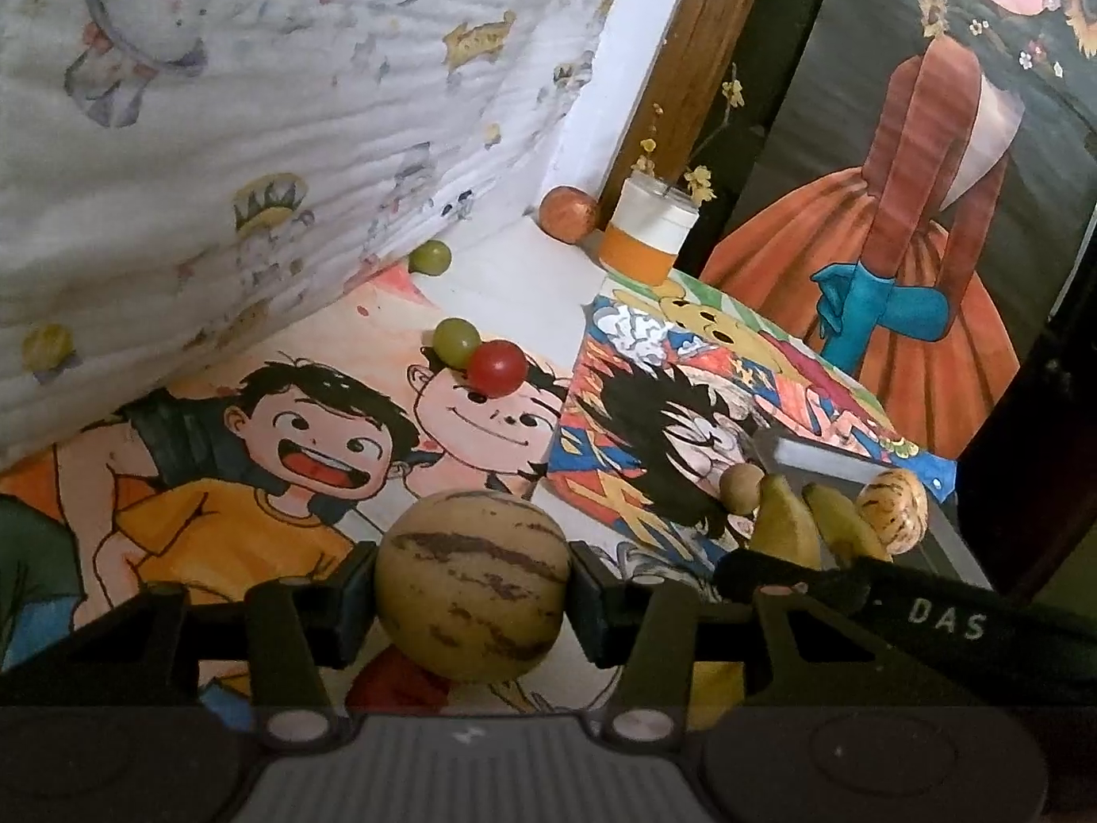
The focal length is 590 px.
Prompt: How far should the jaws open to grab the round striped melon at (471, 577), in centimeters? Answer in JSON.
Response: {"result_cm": 4.2}

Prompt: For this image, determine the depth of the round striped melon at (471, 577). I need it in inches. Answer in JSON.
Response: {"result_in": 4.7}

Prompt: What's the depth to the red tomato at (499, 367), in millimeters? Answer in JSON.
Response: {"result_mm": 284}

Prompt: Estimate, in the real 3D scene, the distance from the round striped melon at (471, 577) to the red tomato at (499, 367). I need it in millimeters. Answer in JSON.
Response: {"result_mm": 173}

